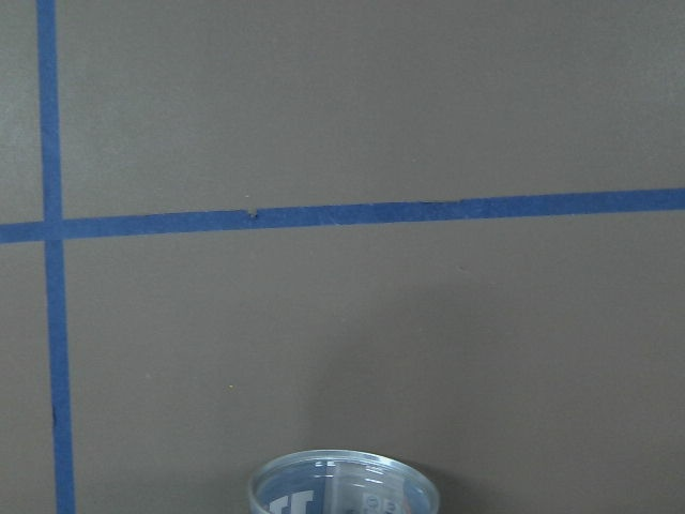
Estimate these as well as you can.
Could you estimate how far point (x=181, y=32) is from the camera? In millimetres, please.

250

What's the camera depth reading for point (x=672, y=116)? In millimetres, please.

233

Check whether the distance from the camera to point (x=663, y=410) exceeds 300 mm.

No.

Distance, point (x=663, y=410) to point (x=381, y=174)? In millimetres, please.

174

